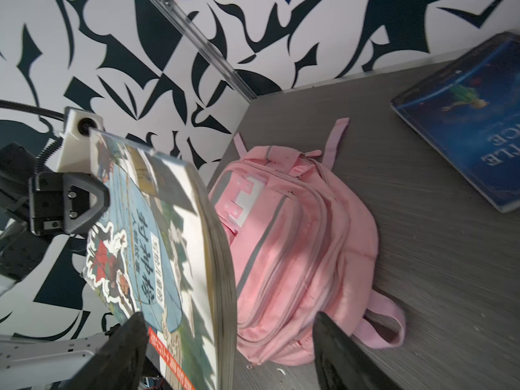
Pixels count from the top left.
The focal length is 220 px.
Q: I need the approach-axis distance from the fingertips to the bag at (299,225). Measure in inches. Round it. Answer in JSON.
A: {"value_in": 8}
Q: How far would the fingers have to move in a straight line to touch the pink strap at (381,305) (inches)? Round it. Answer in JSON.
A: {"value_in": 10}
Q: is the bag at (299,225) more right than the gripper fingers
Answer in JSON.
A: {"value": true}
